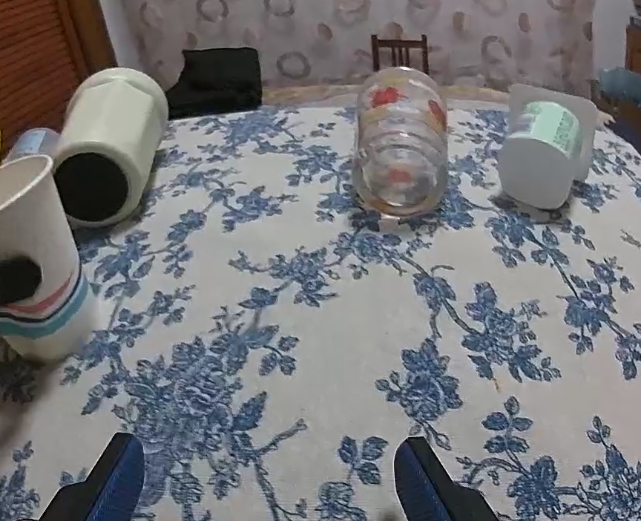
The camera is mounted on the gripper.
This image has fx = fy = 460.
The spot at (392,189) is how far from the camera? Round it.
Looks like 25 centimeters.
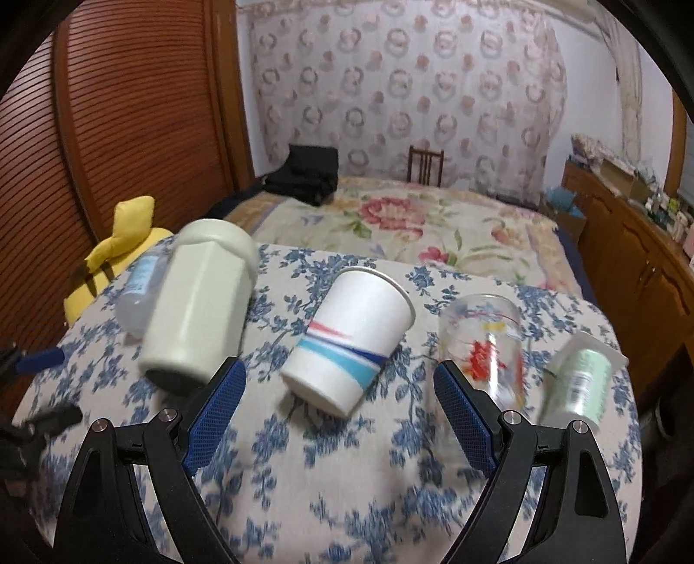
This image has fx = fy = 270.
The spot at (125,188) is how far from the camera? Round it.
Looks like 61 centimeters.
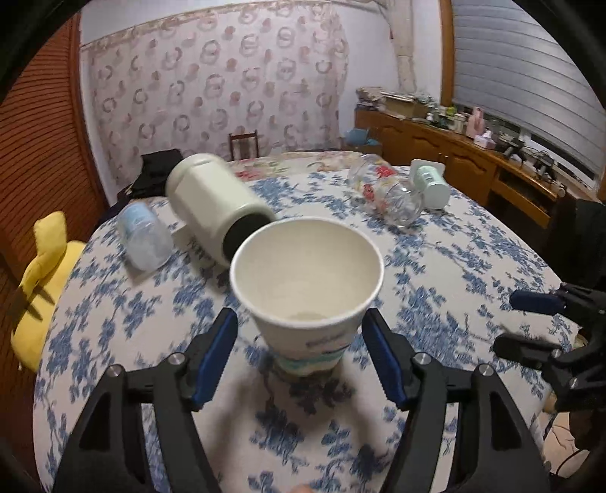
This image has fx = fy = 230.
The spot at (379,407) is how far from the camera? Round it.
Looks like 12 centimeters.
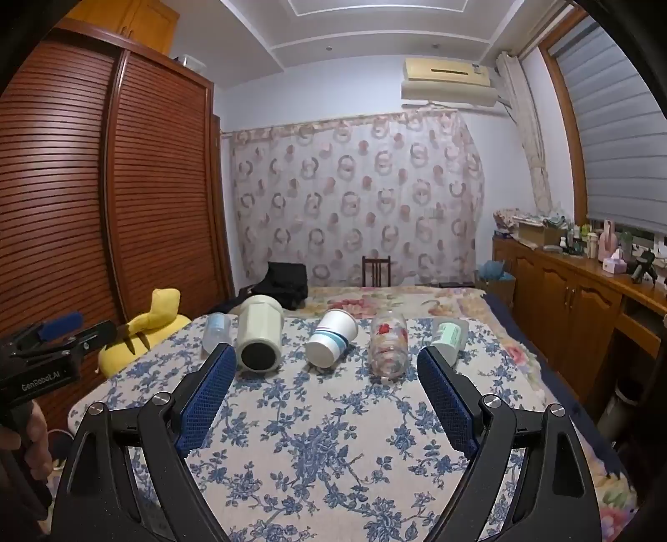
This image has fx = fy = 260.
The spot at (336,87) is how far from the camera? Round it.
Looks like 187 centimeters.
